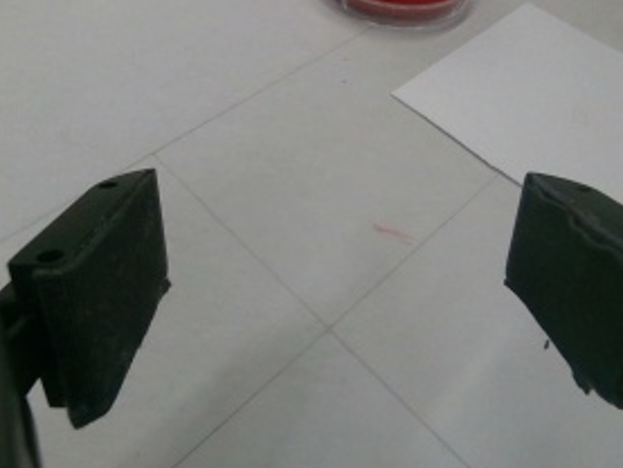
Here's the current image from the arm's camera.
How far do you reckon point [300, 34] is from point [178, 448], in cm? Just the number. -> 17.7
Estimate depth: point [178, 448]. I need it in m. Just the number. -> 0.125
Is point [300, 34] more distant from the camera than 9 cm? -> Yes.
